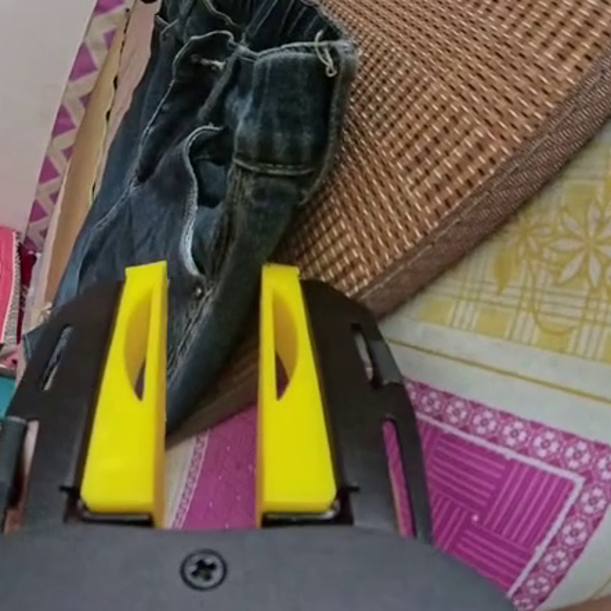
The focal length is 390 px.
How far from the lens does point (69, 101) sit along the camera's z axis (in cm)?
214.3

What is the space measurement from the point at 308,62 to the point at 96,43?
102.12 inches

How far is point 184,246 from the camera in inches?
13.44

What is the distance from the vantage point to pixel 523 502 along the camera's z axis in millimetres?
148

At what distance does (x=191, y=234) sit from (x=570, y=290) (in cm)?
28.8

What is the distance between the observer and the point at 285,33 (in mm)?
295

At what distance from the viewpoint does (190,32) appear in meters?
0.394

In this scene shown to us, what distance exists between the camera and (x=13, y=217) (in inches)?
111.20

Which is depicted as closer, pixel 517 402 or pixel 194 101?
pixel 517 402

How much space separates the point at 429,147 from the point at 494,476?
16.1 cm

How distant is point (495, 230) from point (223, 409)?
23.6 cm

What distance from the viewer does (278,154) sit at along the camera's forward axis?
21.5 cm

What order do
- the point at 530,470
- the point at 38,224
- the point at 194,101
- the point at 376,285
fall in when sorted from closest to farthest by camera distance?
the point at 530,470 < the point at 376,285 < the point at 194,101 < the point at 38,224

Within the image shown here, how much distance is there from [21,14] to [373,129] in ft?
8.960

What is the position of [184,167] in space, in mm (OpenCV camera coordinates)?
(-118, -137, 363)

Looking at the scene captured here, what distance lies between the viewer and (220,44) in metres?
0.369

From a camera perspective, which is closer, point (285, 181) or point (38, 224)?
point (285, 181)

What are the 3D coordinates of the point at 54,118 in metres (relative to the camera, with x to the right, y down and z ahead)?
(-1.752, -1.346, 2.218)

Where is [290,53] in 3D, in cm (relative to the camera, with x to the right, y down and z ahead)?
(-0.3, -13.2, 18.2)

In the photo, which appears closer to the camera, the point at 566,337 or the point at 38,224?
the point at 566,337

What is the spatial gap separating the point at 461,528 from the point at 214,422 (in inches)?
8.73

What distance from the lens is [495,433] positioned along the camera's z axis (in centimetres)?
16.6

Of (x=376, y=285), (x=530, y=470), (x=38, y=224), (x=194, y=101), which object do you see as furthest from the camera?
(x=38, y=224)
